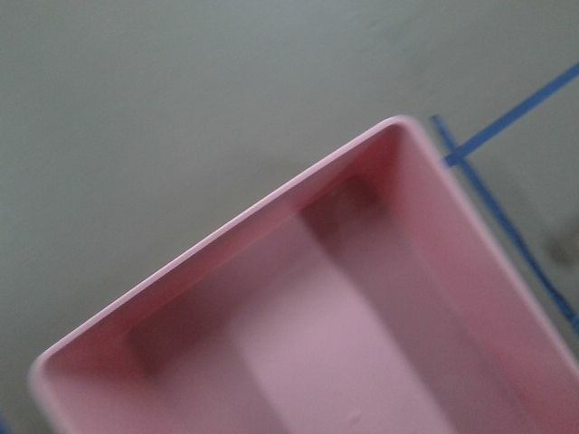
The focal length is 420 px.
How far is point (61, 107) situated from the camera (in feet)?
1.096

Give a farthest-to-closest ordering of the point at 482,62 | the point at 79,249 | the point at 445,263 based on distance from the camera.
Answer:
the point at 482,62, the point at 79,249, the point at 445,263

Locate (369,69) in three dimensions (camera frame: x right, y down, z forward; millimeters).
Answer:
(66, -125, 350)

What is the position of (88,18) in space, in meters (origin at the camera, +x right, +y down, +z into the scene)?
(-0.164, -0.164, 0.341)

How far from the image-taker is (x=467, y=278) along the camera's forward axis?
0.928 feet

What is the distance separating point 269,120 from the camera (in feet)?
1.123

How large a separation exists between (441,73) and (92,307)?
13.34 inches

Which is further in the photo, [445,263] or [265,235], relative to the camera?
[265,235]

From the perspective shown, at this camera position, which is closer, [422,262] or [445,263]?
[445,263]

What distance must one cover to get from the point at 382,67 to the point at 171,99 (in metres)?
0.176

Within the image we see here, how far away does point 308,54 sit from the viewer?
1.144ft

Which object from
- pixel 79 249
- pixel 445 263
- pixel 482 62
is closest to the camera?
pixel 445 263

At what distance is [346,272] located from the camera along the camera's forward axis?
0.330 meters

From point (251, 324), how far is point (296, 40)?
23.4 cm

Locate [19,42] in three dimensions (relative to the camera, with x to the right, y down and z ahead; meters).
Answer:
(-0.218, -0.142, 0.337)

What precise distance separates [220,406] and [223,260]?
109 millimetres

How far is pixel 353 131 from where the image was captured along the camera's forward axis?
34.5 centimetres

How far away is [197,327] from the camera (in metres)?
0.322

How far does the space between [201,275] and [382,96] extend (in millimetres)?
206

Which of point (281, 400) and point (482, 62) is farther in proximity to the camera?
point (482, 62)

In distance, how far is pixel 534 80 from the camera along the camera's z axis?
0.356 meters

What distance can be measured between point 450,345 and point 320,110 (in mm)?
213

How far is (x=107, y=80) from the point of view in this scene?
338 millimetres
